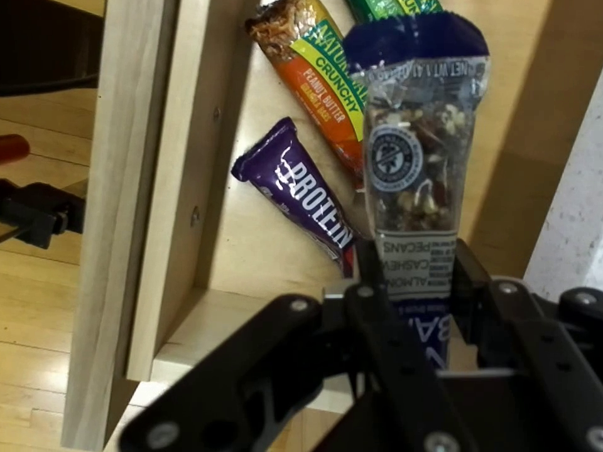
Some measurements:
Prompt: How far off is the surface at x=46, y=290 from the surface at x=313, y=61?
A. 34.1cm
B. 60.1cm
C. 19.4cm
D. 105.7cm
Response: D.

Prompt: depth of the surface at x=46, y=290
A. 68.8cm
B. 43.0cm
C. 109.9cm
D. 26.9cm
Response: C.

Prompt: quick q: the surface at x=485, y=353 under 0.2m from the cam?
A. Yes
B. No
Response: A.

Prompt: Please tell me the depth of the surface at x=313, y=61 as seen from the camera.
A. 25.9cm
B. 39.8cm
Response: A.

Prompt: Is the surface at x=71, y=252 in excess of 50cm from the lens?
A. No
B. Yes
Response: B.

